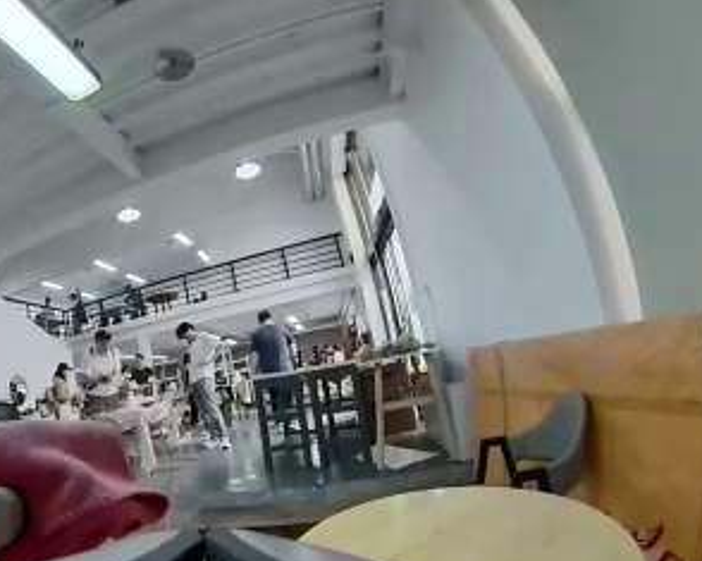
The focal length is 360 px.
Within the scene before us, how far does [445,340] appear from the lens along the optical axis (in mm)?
2922

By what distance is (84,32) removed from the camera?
135.9cm

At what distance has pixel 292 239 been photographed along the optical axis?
5455mm

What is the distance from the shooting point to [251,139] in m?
2.461

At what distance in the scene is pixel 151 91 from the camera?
1944 millimetres

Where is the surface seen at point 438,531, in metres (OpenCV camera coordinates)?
(0.201, 0.458, 0.618)

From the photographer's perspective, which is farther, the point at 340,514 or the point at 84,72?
the point at 84,72

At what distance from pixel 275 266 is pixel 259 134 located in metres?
3.004

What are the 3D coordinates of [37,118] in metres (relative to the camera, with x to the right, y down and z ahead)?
(-1.819, -1.156, 1.620)

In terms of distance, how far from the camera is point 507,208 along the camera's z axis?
5.743ft

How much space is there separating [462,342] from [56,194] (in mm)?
3373

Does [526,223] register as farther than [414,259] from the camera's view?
No

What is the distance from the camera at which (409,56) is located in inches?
87.56

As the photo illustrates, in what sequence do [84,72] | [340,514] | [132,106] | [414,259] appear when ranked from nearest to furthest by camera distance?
[340,514], [84,72], [132,106], [414,259]

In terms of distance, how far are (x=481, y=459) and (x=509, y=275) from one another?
85.6cm

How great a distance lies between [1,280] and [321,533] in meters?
5.211

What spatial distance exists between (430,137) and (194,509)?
291.9 cm

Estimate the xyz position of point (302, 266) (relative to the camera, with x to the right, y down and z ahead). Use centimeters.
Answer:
(-70.6, -22.0, 540.0)

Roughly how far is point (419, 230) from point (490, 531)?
2.638 metres

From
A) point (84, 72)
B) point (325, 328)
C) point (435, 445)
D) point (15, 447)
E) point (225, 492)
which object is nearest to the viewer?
point (15, 447)

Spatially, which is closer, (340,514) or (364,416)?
(340,514)

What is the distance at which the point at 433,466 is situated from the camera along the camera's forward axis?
225.7cm

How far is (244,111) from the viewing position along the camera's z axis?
8.155 ft
